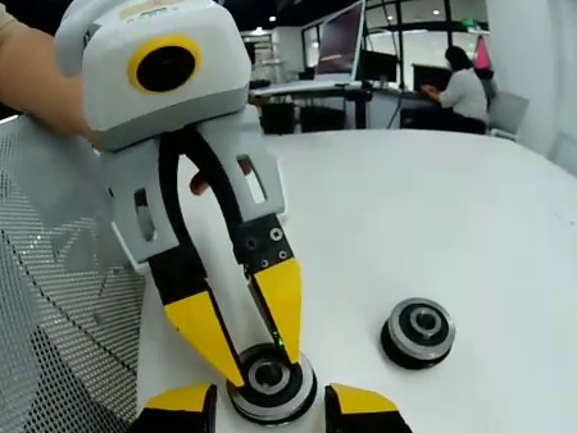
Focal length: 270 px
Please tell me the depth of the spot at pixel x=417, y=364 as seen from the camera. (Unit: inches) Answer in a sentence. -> In this image, the depth of the spot at pixel x=417, y=364 is roughly 4.7 in.
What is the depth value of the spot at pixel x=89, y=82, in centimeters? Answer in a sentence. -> Seen from the camera, the spot at pixel x=89, y=82 lies at a depth of 7.5 cm.
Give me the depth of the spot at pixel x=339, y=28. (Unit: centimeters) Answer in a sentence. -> The spot at pixel x=339, y=28 appears at a camera distance of 65.8 cm.
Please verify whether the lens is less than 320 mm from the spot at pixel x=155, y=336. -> Yes.
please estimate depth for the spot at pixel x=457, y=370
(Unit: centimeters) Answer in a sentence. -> The spot at pixel x=457, y=370 has a depth from the camera of 11.9 cm.
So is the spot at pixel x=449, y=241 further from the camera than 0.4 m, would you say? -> No.
